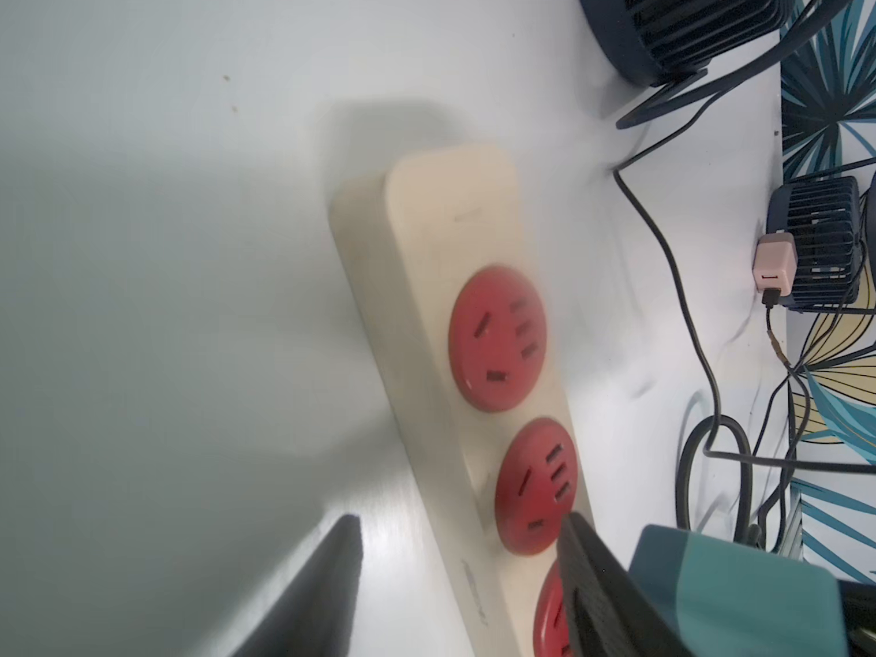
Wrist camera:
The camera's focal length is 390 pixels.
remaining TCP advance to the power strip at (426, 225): 2.5 centimeters
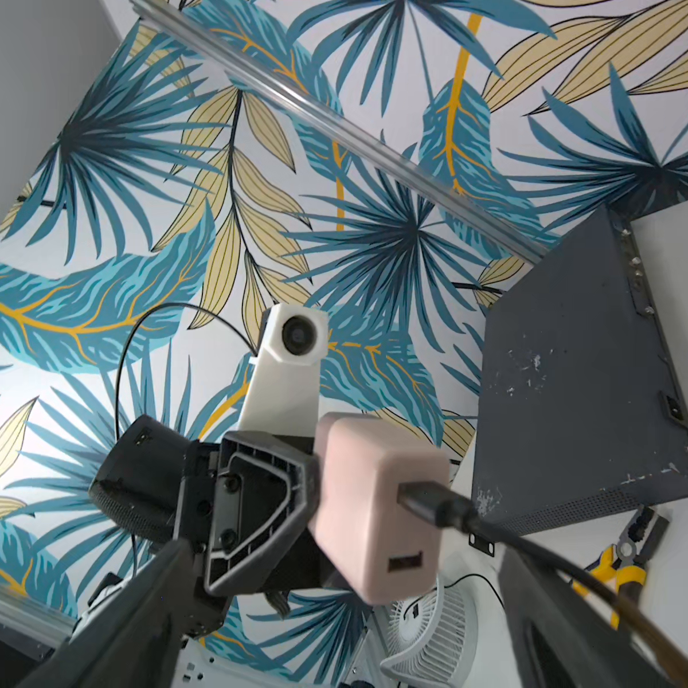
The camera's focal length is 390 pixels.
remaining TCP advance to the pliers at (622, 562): 18.0 centimeters
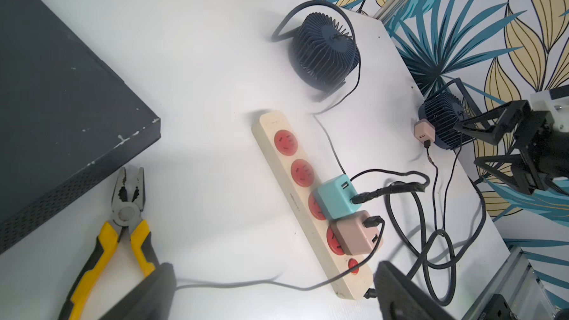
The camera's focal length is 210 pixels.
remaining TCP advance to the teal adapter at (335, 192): 13.8 centimeters
